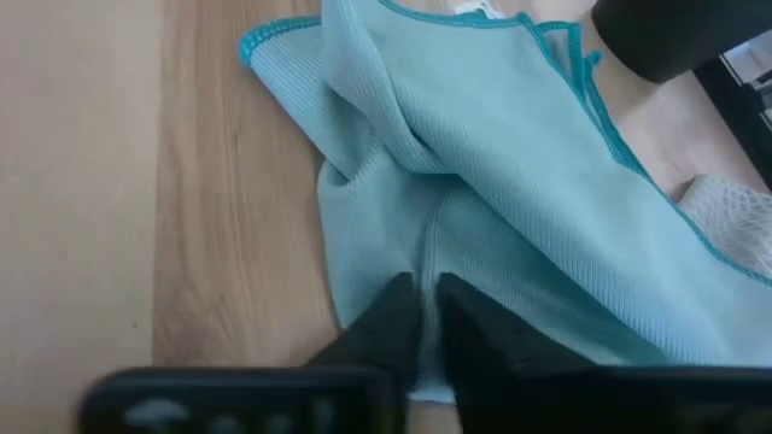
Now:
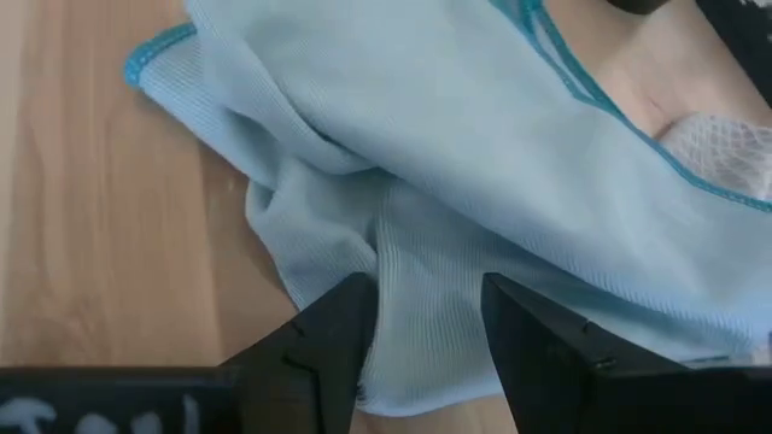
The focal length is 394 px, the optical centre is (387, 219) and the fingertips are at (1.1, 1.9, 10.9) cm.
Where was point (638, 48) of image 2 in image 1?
[655, 112]
